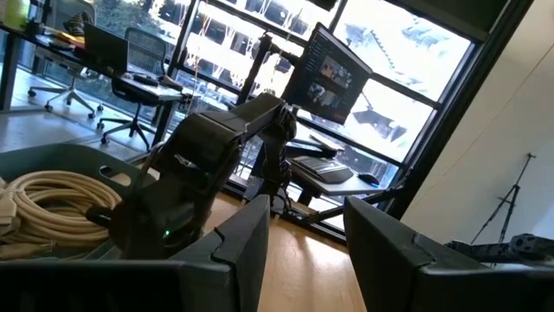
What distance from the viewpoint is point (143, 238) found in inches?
11.20

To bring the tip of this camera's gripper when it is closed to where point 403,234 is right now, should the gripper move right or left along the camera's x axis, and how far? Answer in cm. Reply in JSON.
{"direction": "right", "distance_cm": 2.2}

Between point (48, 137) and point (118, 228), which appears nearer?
point (118, 228)

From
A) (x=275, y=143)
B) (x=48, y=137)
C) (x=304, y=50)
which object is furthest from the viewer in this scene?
(x=48, y=137)

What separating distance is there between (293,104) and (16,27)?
2054mm

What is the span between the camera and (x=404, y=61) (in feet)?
11.214

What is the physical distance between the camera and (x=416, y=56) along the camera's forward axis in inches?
133.80

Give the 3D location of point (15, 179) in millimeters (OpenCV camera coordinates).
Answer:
(-382, 30, 400)

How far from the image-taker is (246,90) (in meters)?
1.463

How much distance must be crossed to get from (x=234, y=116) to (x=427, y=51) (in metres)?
3.737

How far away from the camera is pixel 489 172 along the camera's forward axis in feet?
10.534

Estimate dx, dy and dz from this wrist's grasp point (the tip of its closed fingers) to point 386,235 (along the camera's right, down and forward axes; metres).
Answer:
(0.018, 0.001, -0.037)

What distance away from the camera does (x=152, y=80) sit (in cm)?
226.9

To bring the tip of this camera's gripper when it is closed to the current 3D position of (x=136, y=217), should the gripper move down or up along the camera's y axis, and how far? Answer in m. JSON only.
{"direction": "down", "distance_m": 0.041}

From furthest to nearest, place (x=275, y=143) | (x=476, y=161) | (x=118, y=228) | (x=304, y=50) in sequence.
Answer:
(x=476, y=161)
(x=304, y=50)
(x=275, y=143)
(x=118, y=228)

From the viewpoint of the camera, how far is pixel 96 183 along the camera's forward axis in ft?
1.481

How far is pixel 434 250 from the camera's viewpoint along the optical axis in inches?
2.51

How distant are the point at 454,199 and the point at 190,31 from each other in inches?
148.26

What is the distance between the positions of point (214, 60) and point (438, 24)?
8.796 feet

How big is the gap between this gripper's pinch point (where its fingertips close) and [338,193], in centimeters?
104.0

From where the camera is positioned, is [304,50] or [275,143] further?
[304,50]

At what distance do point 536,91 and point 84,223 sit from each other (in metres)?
4.153

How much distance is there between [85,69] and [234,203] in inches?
119.19

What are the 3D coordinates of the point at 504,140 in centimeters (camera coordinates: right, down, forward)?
(255.5, -20.6, 315.1)

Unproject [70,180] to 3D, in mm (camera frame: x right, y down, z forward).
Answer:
(-327, 34, 434)

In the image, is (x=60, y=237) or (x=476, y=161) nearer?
(x=60, y=237)

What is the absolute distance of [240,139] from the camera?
34.3 centimetres
